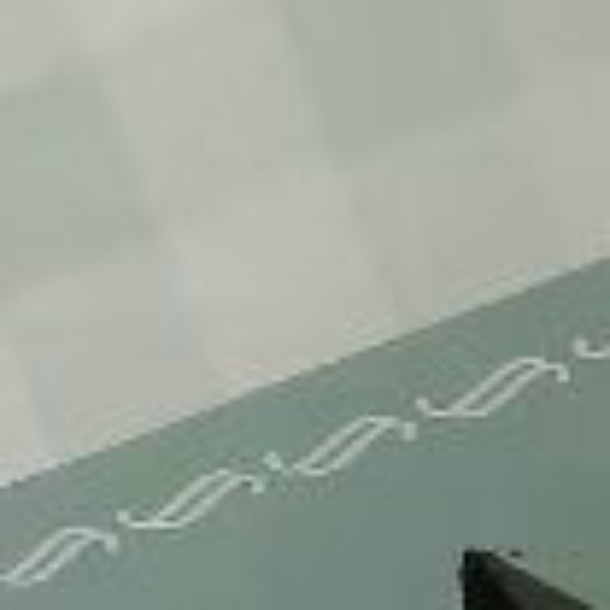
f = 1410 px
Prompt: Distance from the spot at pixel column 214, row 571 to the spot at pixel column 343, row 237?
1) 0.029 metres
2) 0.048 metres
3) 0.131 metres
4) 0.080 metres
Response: 4

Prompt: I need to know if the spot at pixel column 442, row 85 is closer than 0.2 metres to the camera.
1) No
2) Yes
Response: 1

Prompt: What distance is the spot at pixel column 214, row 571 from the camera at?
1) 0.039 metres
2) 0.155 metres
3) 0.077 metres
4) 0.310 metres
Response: 4

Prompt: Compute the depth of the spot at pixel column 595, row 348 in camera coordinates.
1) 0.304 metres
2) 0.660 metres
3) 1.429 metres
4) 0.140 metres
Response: 1

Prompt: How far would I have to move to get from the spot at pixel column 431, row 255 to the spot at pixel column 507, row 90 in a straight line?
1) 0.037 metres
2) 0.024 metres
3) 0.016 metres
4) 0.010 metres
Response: 1

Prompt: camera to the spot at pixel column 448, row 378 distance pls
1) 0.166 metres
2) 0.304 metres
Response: 2

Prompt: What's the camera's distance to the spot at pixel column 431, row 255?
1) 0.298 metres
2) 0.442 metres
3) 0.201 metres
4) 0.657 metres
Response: 1

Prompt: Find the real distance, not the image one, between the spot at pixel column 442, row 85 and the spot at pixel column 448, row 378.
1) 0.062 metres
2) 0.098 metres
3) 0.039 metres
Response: 1

